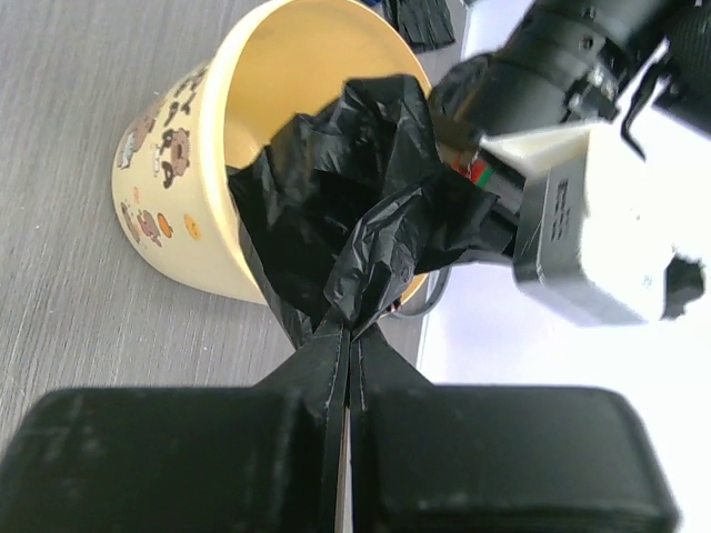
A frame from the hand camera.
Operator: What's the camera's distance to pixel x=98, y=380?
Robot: It's roughly 41.7 centimeters from the lens.
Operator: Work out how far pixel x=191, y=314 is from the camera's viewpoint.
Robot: Pixel x=191, y=314 sits about 48.3 centimeters away.
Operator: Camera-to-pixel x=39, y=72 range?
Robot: Roughly 37.9 centimeters.
